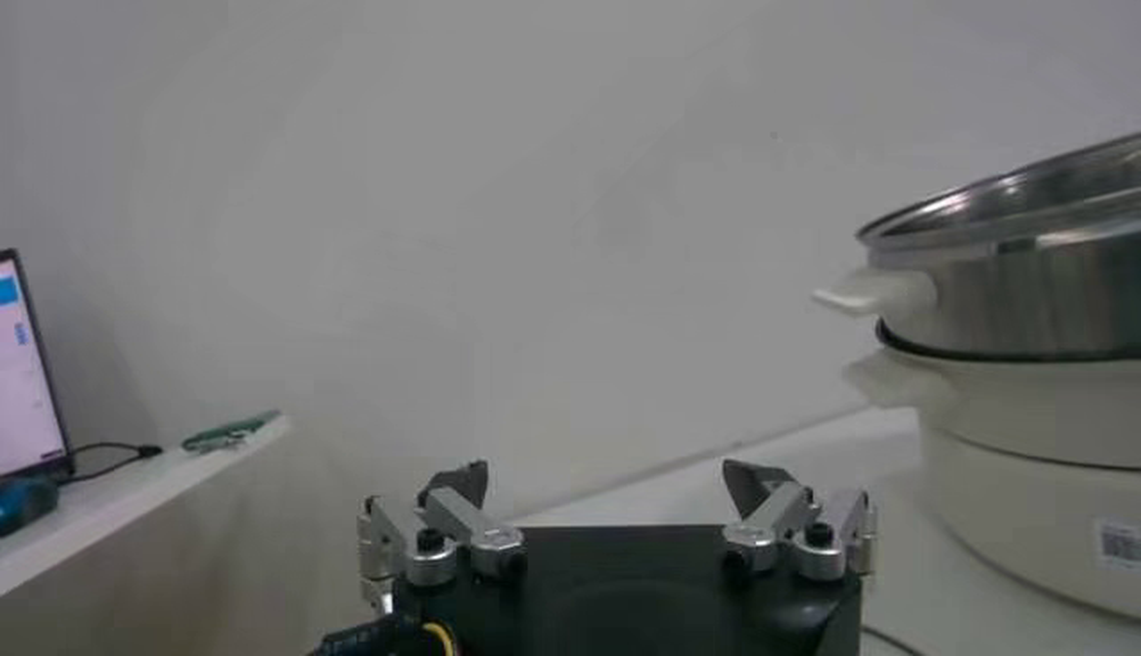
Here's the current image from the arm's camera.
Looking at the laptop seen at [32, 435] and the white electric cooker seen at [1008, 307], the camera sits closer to the white electric cooker.
